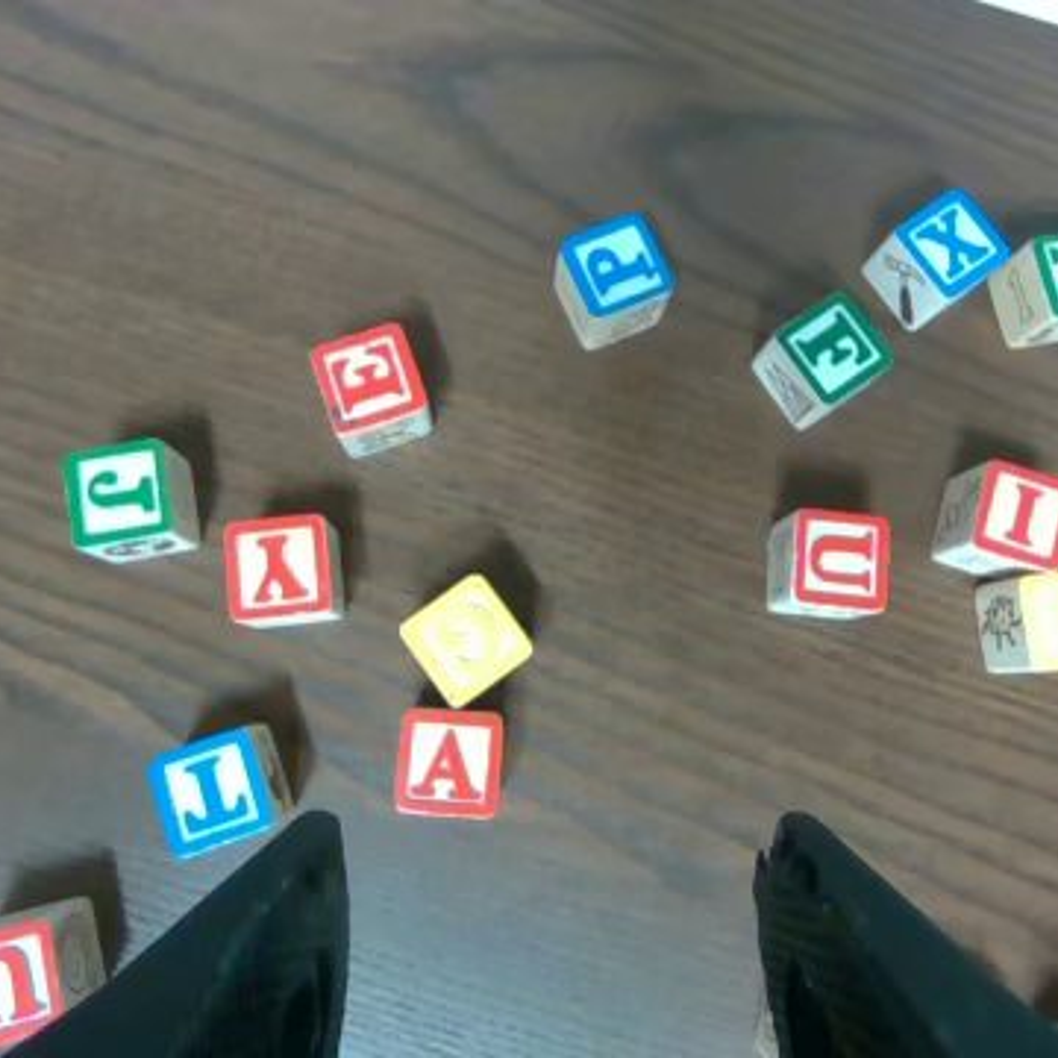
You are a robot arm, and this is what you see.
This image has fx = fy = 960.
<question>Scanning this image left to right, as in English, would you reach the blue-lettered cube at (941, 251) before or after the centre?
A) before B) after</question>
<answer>B) after</answer>
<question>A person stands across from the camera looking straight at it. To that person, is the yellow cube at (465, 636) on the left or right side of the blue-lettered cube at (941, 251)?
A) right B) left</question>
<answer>A) right</answer>
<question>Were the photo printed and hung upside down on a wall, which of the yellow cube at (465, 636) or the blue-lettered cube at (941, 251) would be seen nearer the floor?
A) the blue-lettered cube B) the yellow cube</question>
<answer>A) the blue-lettered cube</answer>
